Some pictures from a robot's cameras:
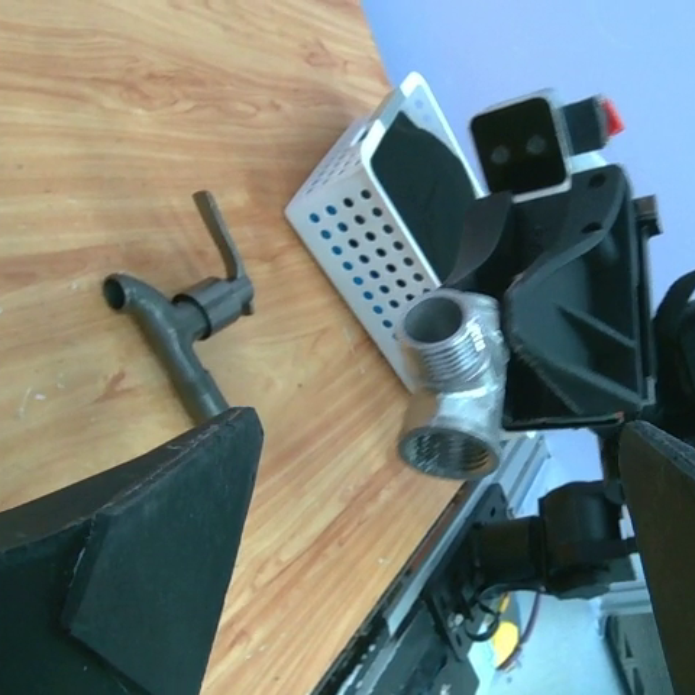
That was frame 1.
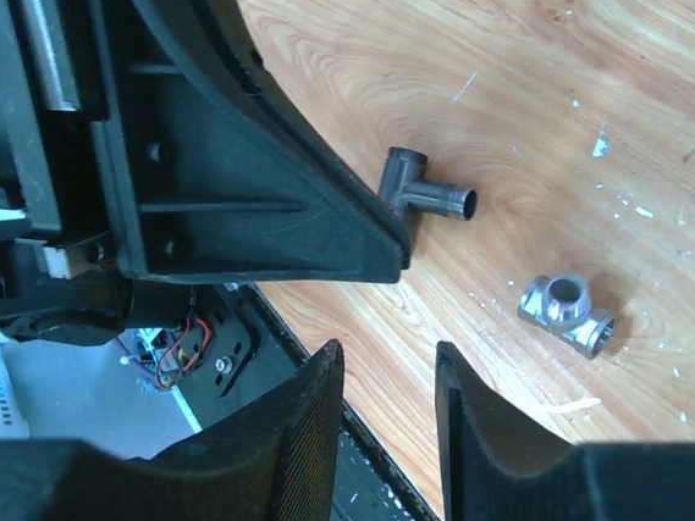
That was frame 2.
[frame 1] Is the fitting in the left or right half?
right
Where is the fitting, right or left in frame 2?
right
